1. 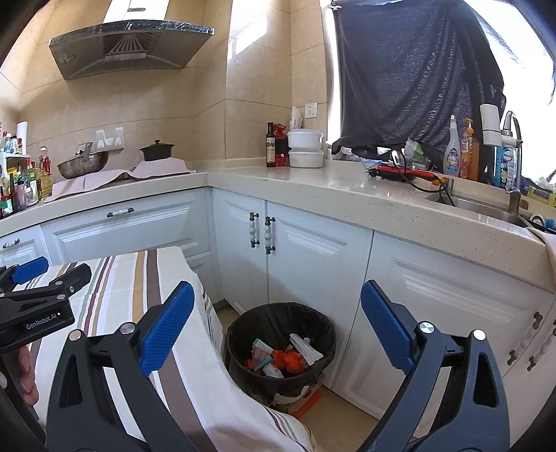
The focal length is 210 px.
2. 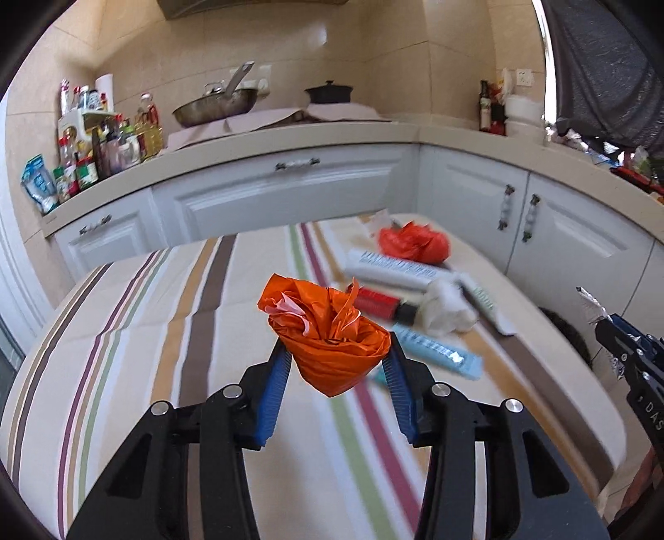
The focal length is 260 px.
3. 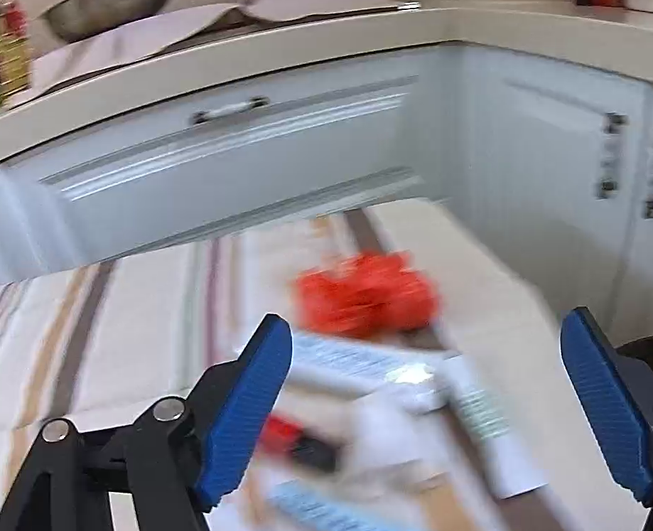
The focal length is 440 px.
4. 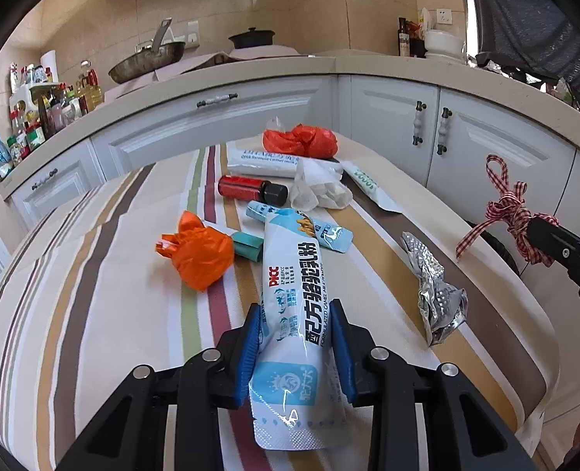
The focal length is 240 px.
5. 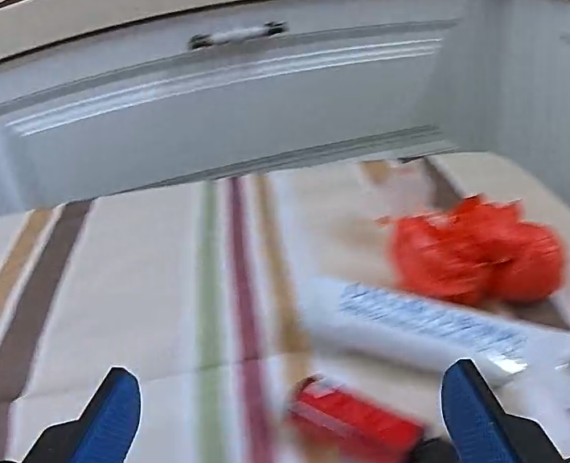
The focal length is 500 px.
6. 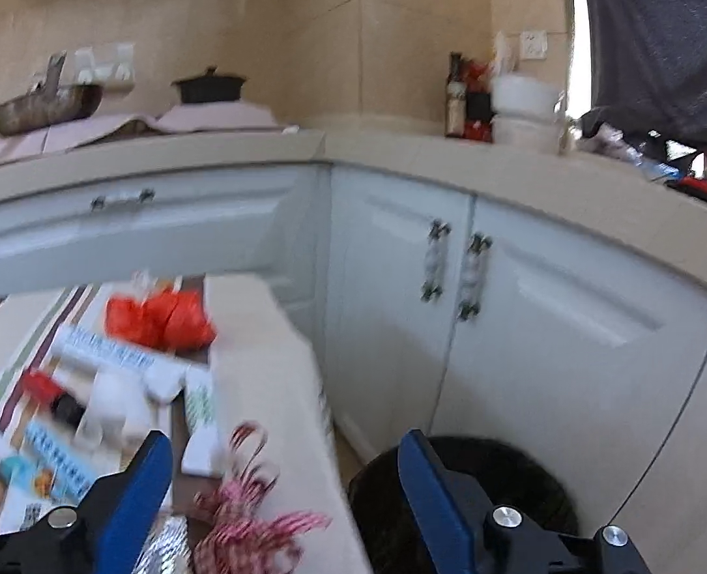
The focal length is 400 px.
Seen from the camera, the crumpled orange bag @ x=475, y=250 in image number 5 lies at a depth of 23 centimeters.
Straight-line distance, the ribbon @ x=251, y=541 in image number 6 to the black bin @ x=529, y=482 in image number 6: 42 centimeters.
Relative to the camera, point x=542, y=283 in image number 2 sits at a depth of 46 centimeters.
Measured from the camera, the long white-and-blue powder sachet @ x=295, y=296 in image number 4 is 11 centimeters away.
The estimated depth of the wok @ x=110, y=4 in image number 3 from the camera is 62 centimeters.
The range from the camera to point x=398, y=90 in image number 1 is 74 centimeters.
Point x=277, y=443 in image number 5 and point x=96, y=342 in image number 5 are 12 centimeters apart.
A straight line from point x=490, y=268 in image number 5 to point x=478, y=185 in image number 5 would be 14 centimeters long.
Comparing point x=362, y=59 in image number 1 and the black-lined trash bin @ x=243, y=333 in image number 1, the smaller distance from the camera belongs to the black-lined trash bin @ x=243, y=333 in image number 1.
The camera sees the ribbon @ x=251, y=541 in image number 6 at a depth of 13 centimeters.
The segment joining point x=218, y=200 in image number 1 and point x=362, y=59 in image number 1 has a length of 105 centimeters.
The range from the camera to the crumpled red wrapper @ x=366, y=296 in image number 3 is 28 centimeters.
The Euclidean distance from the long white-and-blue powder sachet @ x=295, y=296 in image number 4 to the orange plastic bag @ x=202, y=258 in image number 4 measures 6 centimeters.
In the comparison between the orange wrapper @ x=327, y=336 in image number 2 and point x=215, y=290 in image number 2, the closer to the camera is the orange wrapper @ x=327, y=336 in image number 2.
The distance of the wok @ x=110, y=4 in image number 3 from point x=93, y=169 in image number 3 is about 31 centimeters.
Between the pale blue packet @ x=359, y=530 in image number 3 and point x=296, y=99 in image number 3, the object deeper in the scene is point x=296, y=99 in image number 3.
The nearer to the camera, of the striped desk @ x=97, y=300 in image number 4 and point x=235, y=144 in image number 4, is the striped desk @ x=97, y=300 in image number 4.
